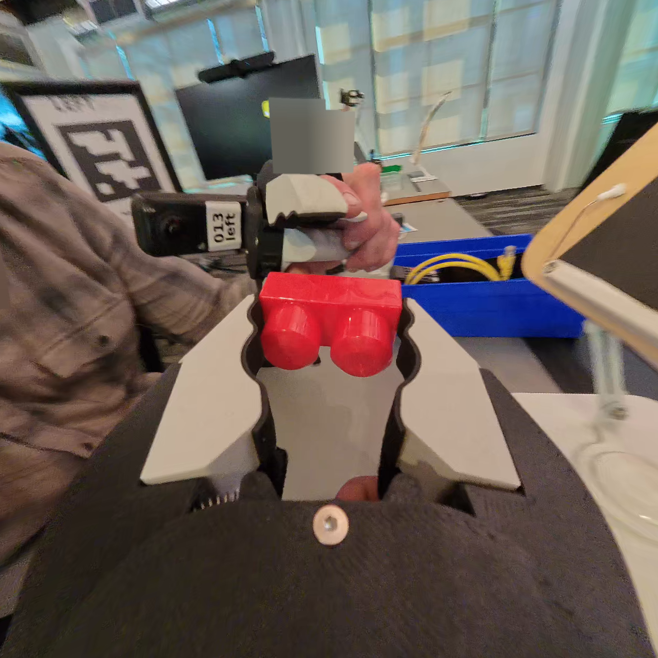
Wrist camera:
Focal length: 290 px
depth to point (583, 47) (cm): 339.5
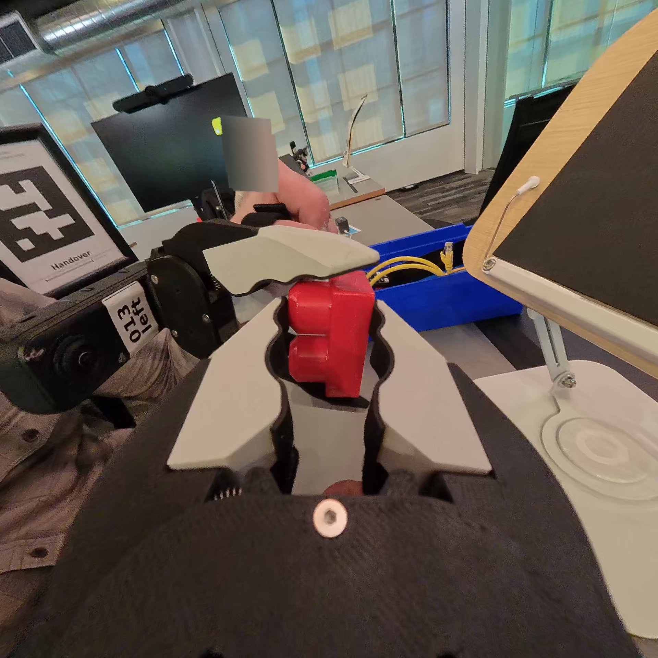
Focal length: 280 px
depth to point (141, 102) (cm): 283.6
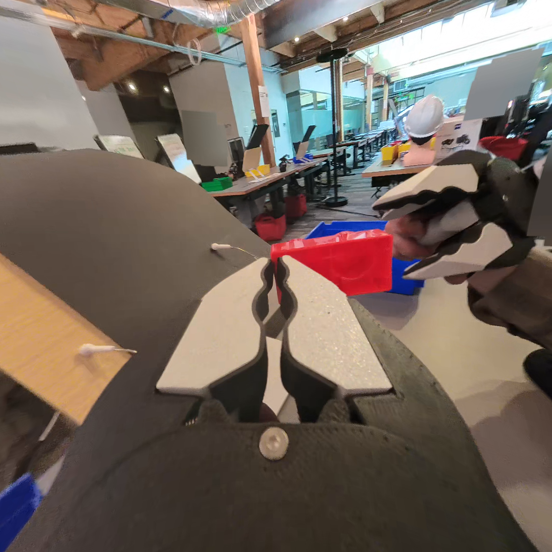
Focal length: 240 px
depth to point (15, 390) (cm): 147.5
